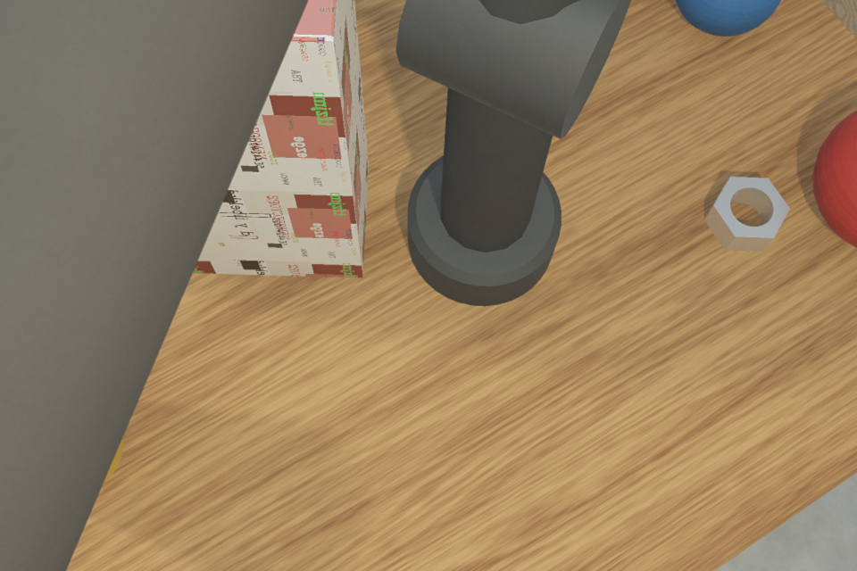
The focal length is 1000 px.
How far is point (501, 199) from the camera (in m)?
0.401
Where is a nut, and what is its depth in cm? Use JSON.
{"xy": [758, 200], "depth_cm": 49.3}
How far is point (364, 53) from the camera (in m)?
0.529
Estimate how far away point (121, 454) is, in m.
0.451
